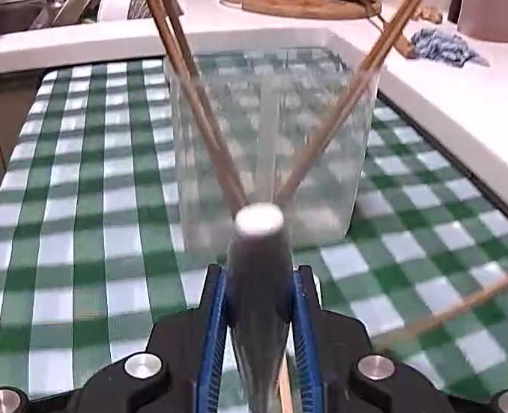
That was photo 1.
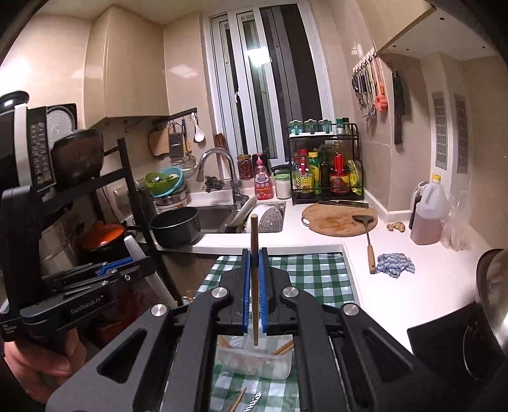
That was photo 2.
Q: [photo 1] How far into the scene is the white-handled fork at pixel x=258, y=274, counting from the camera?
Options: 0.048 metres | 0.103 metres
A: 0.103 metres
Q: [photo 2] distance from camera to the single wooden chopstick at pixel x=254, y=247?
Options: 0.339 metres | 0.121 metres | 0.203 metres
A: 0.121 metres
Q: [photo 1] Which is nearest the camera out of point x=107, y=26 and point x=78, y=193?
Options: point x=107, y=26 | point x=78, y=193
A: point x=78, y=193
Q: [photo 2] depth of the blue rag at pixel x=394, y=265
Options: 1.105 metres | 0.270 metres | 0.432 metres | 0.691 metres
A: 0.432 metres
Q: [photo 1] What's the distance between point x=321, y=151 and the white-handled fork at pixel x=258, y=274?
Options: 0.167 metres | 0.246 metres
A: 0.246 metres
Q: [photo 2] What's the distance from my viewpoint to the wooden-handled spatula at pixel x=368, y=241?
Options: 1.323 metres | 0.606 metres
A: 0.606 metres
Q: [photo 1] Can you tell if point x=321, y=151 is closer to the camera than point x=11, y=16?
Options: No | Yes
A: Yes
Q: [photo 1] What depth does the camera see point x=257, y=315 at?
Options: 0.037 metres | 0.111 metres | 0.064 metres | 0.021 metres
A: 0.111 metres
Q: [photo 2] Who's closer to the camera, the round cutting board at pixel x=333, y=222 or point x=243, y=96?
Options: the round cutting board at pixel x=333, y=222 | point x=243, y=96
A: the round cutting board at pixel x=333, y=222
